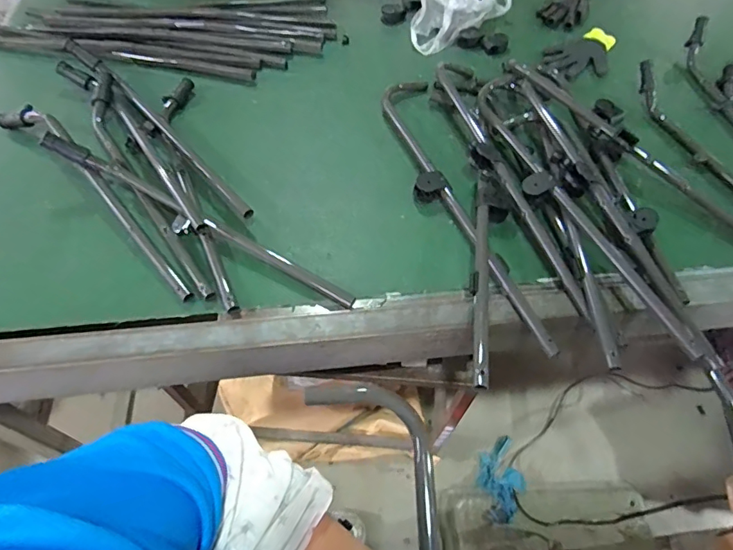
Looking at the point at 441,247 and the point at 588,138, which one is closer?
the point at 441,247

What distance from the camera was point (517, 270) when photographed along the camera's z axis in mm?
729

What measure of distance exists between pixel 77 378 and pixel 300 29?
0.860 meters

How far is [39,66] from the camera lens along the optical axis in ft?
3.139

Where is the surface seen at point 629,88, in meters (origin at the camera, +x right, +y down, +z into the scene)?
(0.573, -0.407, 0.994)

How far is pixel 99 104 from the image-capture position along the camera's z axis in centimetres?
89.7

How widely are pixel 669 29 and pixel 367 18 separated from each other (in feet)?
2.455

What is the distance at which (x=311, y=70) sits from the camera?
3.339 feet

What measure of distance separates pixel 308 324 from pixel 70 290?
0.400 meters

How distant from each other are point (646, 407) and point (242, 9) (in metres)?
1.732

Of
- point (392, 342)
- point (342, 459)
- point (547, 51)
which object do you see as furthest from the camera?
point (342, 459)

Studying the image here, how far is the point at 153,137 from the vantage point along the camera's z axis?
2.837ft

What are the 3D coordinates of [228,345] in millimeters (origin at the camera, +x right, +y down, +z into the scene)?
(-185, 95, 641)

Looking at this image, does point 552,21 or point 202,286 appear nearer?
point 202,286

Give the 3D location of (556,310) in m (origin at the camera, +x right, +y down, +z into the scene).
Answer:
(0.280, 0.052, 0.681)

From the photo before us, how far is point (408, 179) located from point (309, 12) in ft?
1.937

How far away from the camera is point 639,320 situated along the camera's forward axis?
74.4cm

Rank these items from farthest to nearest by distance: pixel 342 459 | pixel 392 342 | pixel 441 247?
1. pixel 342 459
2. pixel 441 247
3. pixel 392 342

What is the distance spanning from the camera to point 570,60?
105.9 cm

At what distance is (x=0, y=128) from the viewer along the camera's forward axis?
0.872 metres

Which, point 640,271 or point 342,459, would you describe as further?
point 342,459

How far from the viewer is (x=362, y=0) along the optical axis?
1.181m

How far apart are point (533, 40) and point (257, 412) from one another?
1250 millimetres
